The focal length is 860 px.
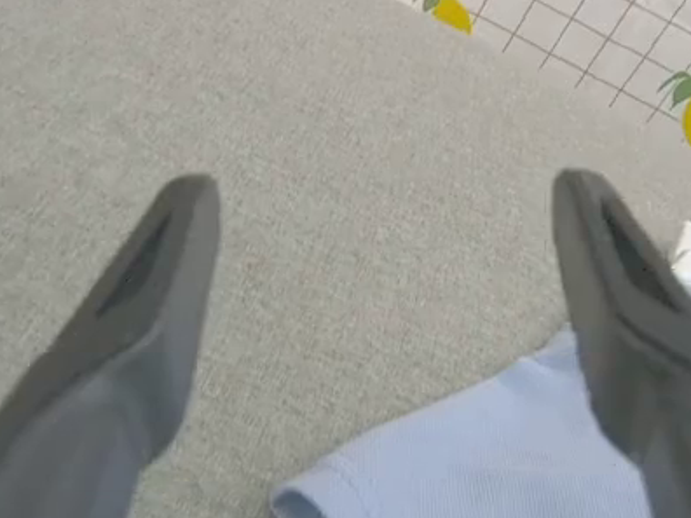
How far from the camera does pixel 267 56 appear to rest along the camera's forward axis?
366 millimetres

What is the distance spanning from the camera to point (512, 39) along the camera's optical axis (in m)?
0.969

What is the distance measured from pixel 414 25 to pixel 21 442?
41.4 centimetres

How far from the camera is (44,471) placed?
70 mm

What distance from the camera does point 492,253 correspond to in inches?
12.80

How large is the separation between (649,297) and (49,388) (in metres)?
0.057

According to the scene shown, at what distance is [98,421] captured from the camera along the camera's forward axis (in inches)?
3.00

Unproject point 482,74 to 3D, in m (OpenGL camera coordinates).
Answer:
(0.073, 0.099, -0.442)

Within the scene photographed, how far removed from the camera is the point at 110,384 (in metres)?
0.079

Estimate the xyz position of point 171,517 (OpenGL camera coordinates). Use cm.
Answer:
(-4.2, -6.2, -21.7)

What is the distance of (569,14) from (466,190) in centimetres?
68.8

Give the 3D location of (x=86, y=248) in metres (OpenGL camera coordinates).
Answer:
(-0.077, 0.004, -0.257)

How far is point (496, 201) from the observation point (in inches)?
13.88

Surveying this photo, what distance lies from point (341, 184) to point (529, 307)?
8.3cm

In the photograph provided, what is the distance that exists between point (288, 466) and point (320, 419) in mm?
18

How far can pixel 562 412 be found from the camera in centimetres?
27.0

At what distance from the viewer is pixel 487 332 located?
11.65 inches
